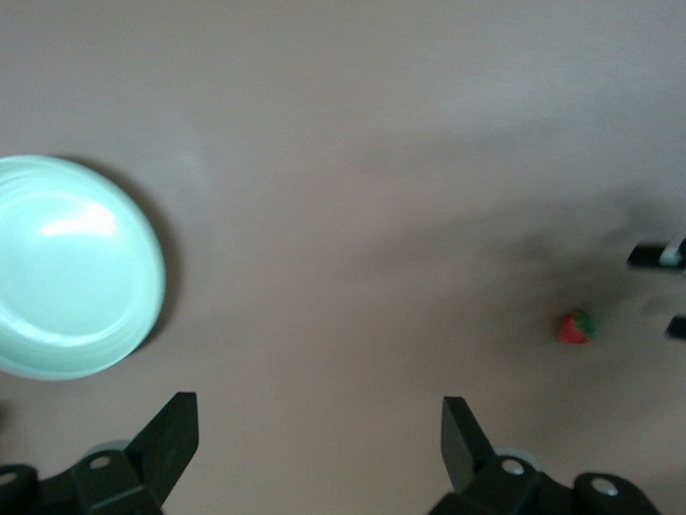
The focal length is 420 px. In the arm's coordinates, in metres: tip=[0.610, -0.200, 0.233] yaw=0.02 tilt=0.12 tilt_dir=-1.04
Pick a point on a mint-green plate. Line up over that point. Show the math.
Mint-green plate: pixel (81, 265)
Going straight down, the gripper lands at: (320, 279)
Offset right in the picture ≈ -0.218 m
Offset up in the picture ≈ 0.022 m
Picture right, in the arm's axes = (cos(yaw), sin(yaw)) = (cos(0.02), sin(0.02)) = (1.000, 0.020)
Picture up, in the arm's axes = (-sin(yaw), cos(yaw)) = (-0.020, 1.000)
Move = offset right × picture right + offset up × picture up = -0.218 × (1.000, 0.020) + 0.022 × (-0.020, 1.000) = (-0.218, 0.018) m
Target = tip + move = (0.610, -0.200) + (-0.218, 0.018) = (0.392, -0.182) m
Length of the move = √((-0.218)² + 0.018²) = 0.219 m
Lined up already (within 0.02 m)? 0.219 ≥ 0.02, so no
